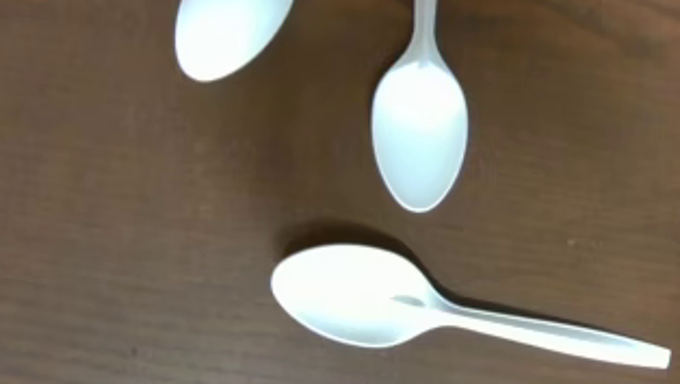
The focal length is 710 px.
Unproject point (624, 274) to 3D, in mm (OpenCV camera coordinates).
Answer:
(120, 34, 282)

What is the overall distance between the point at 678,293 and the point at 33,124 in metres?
0.263

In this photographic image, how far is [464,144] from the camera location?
0.276 meters

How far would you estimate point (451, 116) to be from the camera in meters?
0.276

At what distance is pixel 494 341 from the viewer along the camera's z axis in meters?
0.278

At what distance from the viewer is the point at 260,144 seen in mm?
282

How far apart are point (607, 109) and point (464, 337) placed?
0.372 feet

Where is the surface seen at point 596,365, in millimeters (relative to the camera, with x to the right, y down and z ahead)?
(107, 72, 278)

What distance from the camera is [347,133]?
283 mm

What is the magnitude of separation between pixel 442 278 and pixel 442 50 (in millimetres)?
92

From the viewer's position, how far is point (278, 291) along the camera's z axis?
0.880ft

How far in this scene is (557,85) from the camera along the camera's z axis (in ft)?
0.943

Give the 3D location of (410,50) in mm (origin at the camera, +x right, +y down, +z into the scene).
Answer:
(29, -55, 281)

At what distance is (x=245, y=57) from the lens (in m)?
0.282

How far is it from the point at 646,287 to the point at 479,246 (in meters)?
0.076

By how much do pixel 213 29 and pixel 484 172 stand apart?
0.116 meters

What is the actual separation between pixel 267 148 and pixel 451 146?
71mm

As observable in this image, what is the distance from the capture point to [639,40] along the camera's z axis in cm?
29.0
